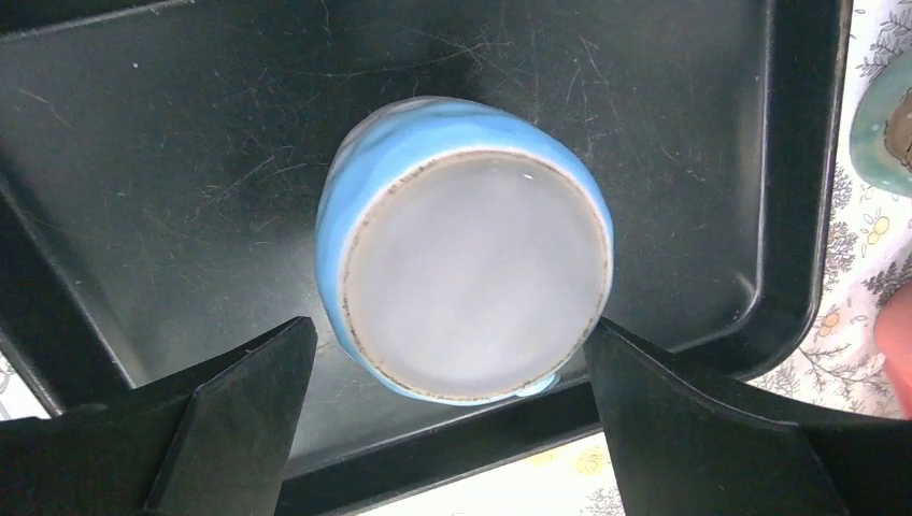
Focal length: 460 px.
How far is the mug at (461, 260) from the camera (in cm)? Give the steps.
Physical size: about 7.8 cm
Edge pixels: (433, 401), (492, 107)
Size in pixels = sqrt((492 - 433)^2 + (401 - 107)^2) = 300 px
Depth = focal length * physical size / size in pixels = 460 * 7.8 / 300 = 12.0 cm
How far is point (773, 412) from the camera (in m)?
0.069
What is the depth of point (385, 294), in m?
0.110
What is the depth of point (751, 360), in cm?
24.7
